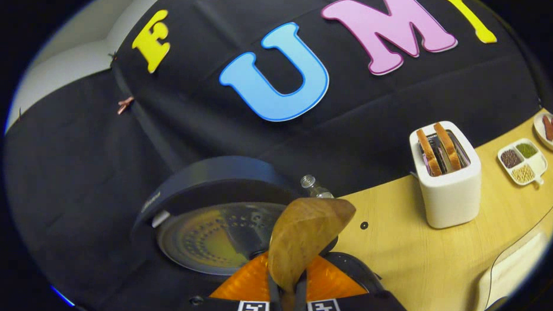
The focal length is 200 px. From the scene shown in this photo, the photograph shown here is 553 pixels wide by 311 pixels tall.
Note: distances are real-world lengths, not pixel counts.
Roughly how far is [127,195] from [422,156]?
1135 millimetres

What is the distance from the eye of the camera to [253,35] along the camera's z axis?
0.506 metres

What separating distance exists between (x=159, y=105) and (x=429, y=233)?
1.118 m

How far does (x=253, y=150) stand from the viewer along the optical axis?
0.703 m

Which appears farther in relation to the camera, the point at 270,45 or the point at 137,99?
the point at 137,99

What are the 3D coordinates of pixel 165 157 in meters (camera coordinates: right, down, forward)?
(-0.592, 0.003, 0.895)

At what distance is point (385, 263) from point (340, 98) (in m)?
0.517

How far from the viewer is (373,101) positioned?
0.491m

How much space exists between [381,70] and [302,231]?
0.560 meters

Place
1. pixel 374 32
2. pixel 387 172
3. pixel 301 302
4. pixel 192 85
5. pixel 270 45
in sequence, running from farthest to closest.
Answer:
pixel 192 85 > pixel 387 172 > pixel 270 45 > pixel 374 32 > pixel 301 302

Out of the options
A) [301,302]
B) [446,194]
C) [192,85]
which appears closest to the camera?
[301,302]

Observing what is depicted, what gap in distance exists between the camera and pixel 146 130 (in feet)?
2.760

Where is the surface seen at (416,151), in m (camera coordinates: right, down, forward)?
(0.296, -0.015, 0.324)

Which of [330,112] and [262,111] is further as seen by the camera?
[262,111]

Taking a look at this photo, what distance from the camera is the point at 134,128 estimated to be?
85.0 centimetres

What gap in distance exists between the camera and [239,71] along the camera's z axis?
580 mm

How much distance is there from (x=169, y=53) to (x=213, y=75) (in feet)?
0.955

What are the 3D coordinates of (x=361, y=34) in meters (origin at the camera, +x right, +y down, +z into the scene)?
(0.238, -0.405, 0.400)

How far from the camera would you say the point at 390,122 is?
500mm

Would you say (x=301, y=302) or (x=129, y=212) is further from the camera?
(x=129, y=212)

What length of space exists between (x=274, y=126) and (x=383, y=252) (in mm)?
535

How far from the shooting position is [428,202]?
27.4cm

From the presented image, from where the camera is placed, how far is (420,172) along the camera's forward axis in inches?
11.16
